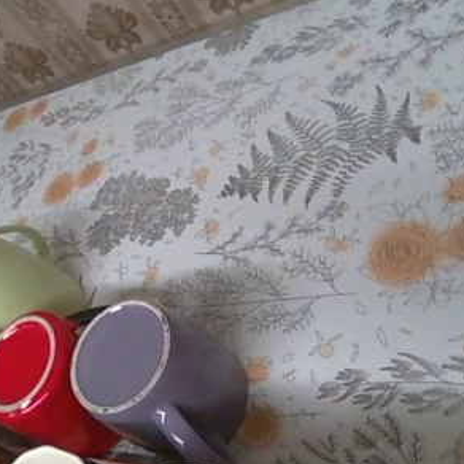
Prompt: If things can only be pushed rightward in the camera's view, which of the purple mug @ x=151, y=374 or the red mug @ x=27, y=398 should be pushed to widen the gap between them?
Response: the purple mug

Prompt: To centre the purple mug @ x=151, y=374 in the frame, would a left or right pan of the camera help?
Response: left

